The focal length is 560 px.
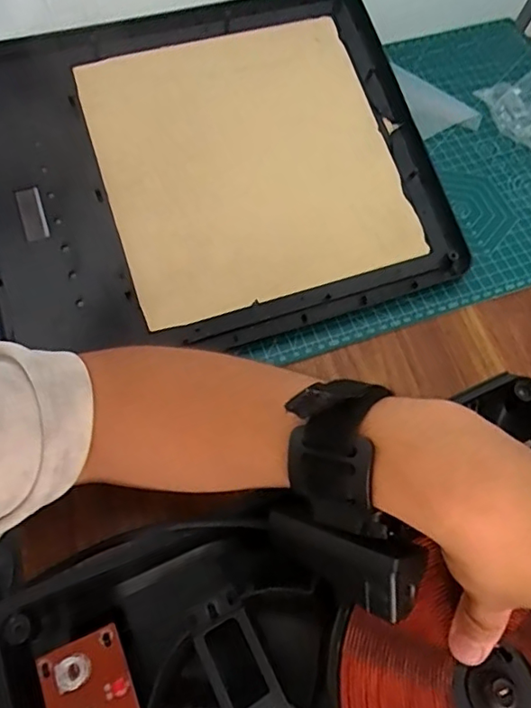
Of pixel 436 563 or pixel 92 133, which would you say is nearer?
pixel 436 563

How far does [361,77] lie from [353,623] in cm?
40.2

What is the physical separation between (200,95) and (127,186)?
101mm

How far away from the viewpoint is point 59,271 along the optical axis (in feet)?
1.315

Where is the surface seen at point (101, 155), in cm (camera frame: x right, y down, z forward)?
(-12.4, -15.0, 41.1)

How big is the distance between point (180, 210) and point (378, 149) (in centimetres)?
16.8

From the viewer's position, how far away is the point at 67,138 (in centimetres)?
42.1

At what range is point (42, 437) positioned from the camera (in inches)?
10.82

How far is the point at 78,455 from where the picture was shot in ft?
0.969

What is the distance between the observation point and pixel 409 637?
289 millimetres

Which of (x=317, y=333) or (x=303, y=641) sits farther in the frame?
(x=317, y=333)

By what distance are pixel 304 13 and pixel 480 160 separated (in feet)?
0.668

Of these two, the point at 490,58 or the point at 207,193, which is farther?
the point at 490,58

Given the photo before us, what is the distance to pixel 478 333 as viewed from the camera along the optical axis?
1.390ft

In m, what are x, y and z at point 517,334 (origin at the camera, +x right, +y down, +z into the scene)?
(0.191, -0.016, 0.425)

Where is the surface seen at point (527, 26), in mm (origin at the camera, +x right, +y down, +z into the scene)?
(290, -362, 599)

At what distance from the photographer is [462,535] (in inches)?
8.21

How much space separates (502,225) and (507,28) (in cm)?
27.3

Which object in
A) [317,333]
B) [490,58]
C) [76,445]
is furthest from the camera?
[490,58]

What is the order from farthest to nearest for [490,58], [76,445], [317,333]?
[490,58], [317,333], [76,445]

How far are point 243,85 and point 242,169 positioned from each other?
0.233 ft

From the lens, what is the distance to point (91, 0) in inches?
15.46

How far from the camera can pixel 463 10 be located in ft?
1.921
